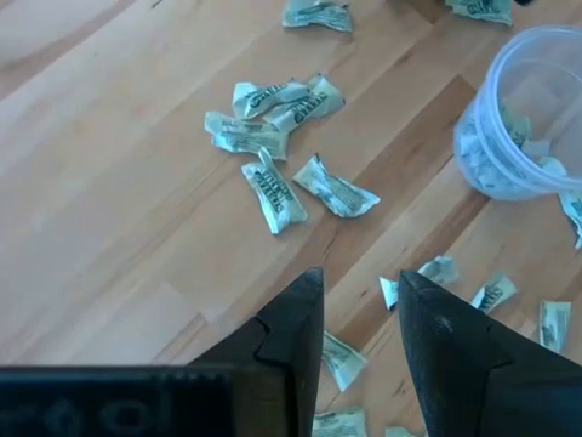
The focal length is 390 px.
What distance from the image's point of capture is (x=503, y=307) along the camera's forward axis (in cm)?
27.8

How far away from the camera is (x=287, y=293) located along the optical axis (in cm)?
8.9

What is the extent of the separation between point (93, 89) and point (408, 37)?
0.25 m

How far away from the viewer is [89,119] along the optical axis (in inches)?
11.96

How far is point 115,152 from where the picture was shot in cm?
29.9

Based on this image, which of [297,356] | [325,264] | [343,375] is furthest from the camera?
[325,264]

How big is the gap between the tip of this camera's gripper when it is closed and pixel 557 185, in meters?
0.18

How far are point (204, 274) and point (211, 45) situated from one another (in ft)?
0.59

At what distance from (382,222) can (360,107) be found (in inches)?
3.72

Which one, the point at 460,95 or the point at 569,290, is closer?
the point at 569,290

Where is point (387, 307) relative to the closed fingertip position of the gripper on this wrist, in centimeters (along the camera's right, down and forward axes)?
(4.9, 4.4, 16.9)

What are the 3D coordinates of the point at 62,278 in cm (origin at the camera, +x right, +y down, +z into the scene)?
(-15.3, 4.1, 28.0)

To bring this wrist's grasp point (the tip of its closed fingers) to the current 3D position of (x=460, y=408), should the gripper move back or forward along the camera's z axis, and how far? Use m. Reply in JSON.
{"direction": "back", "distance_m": 0.042}

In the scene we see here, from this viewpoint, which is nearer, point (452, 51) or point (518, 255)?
point (518, 255)

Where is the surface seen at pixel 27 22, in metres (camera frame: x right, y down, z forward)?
(-0.199, -0.149, 0.318)

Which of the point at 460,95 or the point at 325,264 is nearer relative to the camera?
the point at 325,264

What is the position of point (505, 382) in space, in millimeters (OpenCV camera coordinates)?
(30, 23, 52)

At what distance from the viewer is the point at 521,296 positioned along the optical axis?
0.917ft

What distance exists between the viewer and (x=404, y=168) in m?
0.30

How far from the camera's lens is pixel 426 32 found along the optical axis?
32.5 cm

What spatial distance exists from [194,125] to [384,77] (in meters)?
0.16

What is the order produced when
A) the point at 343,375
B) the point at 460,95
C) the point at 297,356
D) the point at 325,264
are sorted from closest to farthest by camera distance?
the point at 297,356 → the point at 343,375 → the point at 325,264 → the point at 460,95

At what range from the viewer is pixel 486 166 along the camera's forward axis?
0.836 feet

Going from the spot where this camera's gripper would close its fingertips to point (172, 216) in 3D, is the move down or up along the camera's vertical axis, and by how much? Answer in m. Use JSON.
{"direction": "up", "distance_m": 0.021}

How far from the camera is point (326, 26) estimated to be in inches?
12.77

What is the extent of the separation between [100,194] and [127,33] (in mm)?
130

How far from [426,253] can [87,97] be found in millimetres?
278
